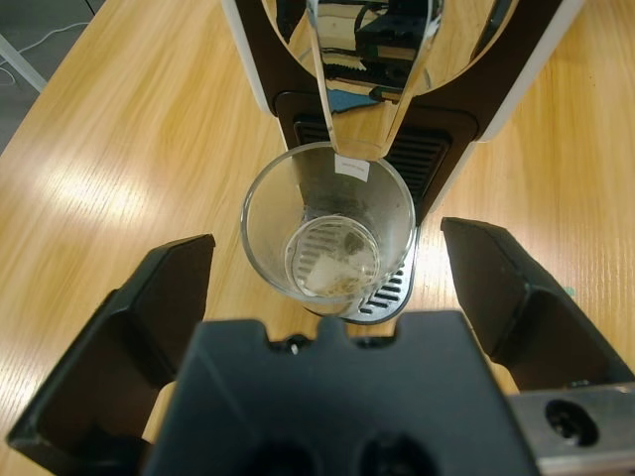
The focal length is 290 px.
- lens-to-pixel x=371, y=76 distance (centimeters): 7.2
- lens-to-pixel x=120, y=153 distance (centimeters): 27.5
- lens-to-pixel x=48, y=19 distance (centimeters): 158.0
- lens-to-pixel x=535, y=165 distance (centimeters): 24.5
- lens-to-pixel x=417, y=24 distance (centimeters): 6.2
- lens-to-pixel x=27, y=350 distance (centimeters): 22.0
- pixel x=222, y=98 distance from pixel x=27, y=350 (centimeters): 27.0
